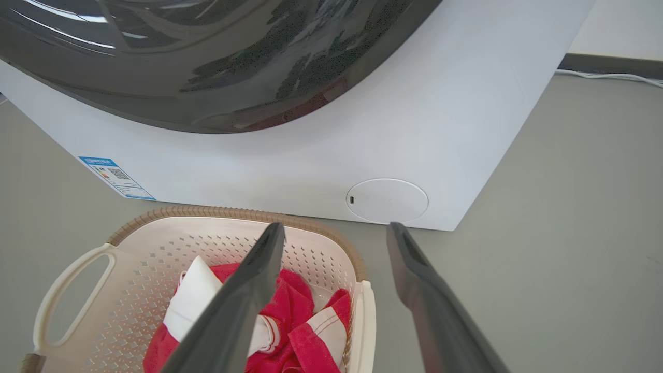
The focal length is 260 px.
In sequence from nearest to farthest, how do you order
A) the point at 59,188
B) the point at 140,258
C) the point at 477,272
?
the point at 140,258, the point at 477,272, the point at 59,188

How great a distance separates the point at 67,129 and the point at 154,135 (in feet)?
0.431

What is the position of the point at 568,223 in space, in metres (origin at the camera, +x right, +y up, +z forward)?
(0.402, -0.028, 0.421)

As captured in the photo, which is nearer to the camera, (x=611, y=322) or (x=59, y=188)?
(x=611, y=322)

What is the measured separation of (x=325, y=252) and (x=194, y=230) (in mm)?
163

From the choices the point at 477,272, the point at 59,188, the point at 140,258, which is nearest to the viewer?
the point at 140,258

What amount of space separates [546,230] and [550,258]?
0.050 meters

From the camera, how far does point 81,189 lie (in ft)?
1.765

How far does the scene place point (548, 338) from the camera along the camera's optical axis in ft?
1.080

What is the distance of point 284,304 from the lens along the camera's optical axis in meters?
0.278

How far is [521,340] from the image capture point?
0.332 m

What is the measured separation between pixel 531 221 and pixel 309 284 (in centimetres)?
38.7

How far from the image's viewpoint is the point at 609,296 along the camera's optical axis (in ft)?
1.158

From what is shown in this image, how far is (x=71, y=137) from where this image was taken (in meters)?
0.332

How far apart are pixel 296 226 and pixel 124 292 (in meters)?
0.196

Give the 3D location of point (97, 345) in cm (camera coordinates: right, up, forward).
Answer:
(-22.7, -13.5, 23.7)

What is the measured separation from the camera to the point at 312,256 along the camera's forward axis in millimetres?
299

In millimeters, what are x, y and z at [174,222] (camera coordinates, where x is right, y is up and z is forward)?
(-184, -18, 297)

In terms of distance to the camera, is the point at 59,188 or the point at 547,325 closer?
the point at 547,325

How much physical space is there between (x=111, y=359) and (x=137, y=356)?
0.094ft

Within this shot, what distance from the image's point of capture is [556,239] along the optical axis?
409 millimetres

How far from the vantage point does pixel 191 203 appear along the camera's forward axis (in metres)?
0.436
